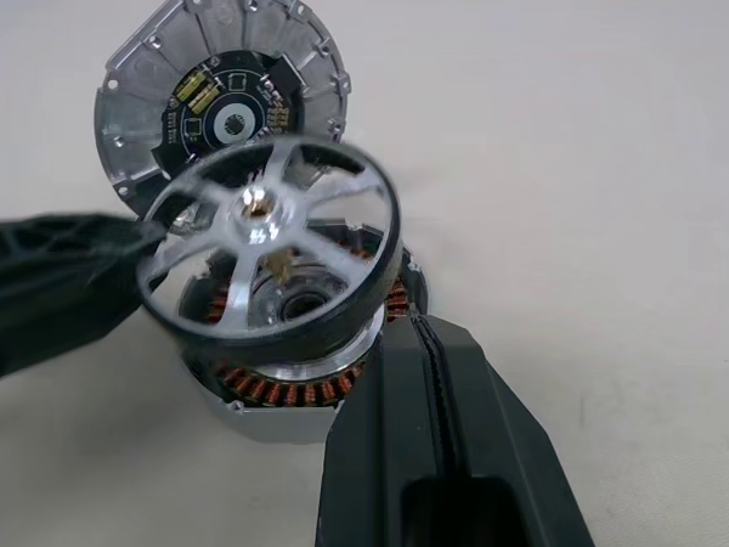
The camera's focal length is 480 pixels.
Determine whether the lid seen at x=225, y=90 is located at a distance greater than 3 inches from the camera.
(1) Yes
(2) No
1
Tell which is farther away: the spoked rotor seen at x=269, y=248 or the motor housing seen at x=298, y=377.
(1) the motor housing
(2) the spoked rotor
1
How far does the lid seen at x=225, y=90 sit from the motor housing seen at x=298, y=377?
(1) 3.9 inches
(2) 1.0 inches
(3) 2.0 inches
1
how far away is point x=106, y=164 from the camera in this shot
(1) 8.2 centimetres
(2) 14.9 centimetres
2
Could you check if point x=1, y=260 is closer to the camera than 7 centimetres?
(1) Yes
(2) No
2
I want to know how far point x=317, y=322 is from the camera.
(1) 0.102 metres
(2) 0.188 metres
1
